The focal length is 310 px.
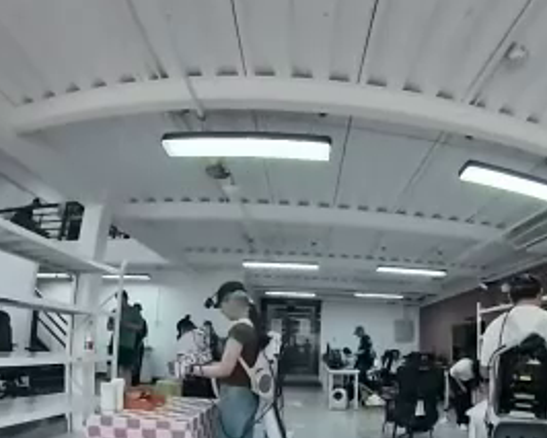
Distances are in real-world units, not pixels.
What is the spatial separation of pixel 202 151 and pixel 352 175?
1.474 m

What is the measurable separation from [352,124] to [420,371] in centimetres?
232.1

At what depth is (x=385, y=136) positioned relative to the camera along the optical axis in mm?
2483

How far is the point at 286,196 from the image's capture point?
365.4cm

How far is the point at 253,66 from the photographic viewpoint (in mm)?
2044

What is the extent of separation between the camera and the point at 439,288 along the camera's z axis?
4507 millimetres

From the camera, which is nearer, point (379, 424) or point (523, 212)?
point (523, 212)

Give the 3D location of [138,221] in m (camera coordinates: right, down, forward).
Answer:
(-1.806, -0.029, 4.306)

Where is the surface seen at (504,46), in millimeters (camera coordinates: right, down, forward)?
(1199, -1086, 1457)

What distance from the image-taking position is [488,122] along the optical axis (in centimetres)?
184.9

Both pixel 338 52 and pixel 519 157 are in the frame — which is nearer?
pixel 338 52

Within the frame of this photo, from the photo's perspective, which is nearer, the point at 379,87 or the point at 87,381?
the point at 379,87

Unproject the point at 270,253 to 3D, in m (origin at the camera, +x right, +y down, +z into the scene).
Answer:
(-0.061, 0.581, 5.353)

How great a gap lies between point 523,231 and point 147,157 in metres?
4.282

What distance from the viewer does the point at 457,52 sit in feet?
5.306

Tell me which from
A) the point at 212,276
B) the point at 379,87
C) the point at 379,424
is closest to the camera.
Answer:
the point at 379,87

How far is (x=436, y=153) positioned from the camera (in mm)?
2513

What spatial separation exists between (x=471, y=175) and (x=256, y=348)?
1951 mm

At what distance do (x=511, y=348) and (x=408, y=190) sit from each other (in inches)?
91.02

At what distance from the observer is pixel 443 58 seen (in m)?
1.688

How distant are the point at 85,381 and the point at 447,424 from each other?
4642 millimetres

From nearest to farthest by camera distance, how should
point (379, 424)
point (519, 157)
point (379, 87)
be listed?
point (379, 87) < point (519, 157) < point (379, 424)

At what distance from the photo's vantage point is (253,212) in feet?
12.554
